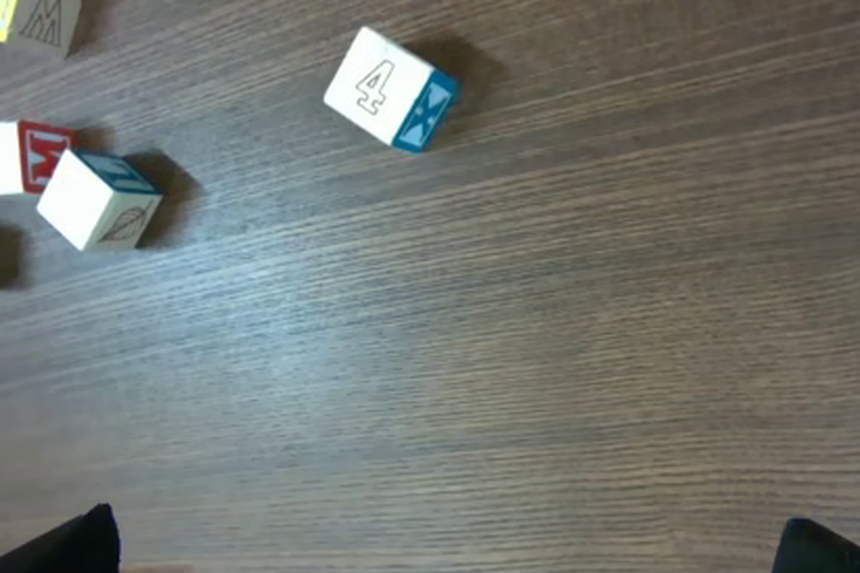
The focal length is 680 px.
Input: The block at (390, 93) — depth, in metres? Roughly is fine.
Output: It's 0.23m away.
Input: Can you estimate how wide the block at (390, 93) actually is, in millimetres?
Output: That'd be about 40mm.
